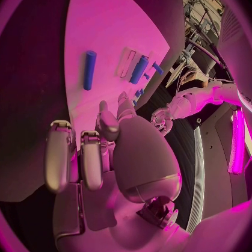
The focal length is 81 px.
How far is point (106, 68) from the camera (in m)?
0.137
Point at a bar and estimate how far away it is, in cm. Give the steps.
Pixel: (89, 70)
Edges: (85, 90), (92, 51)
Size in the image = sqrt((92 - 85)^2 + (90 - 51)^2) = 40 px
True size: about 5.0 cm
Distance = focal length * true size / size in the image = 81 * 5.0 / 40 = 10.1 cm
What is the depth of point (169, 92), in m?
2.106
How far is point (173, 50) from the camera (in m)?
0.319
